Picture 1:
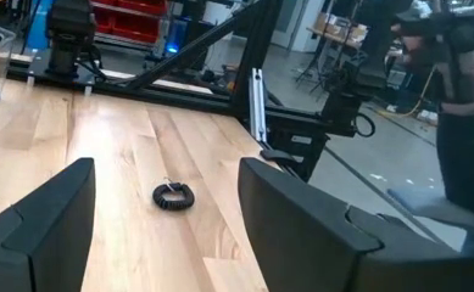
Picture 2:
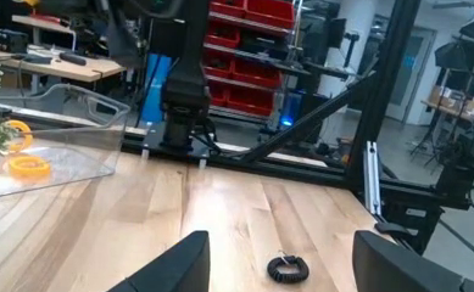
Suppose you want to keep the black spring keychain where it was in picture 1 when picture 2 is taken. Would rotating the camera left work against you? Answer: yes
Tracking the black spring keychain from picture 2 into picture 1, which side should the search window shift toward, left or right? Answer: left
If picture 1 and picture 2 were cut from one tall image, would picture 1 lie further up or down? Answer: down
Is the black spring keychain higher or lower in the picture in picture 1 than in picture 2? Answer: higher
